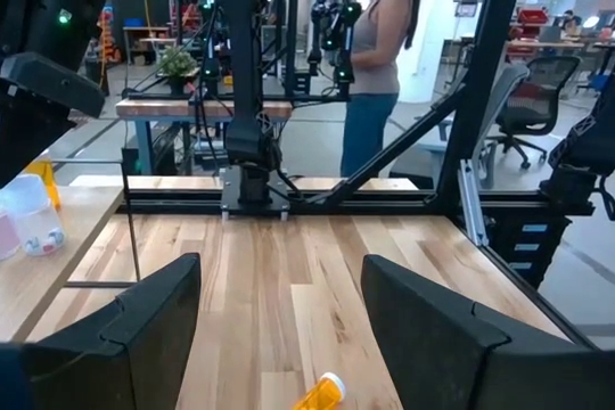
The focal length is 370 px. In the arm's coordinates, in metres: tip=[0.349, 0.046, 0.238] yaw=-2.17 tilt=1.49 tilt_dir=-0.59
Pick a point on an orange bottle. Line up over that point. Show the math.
Orange bottle: at (333, 386)
Spot straight below the gripper: below the image
Error right in the image ~ 0.061 m
Error up in the image ~ 0.150 m
Image right, in the arm's axes = (cos(yaw), sin(yaw)) = (cos(-2.17), sin(-2.17)) = (-0.564, -0.826)
Image up, in the arm's axes = (-sin(yaw), cos(yaw)) = (0.826, -0.564)
Move = error right * image right + error up * image up = 0.061 * (-0.564, -0.826) + 0.150 * (0.826, -0.564) = (0.089, -0.135) m
Target = tip + move = (0.349, 0.046) + (0.089, -0.135) = (0.438, -0.089) m
Distance to move = sqrt(0.089**2 + (-0.135)**2) = 0.162 m
Lined up before moving (within 0.02 m)? 0.162 >= 0.02, so no
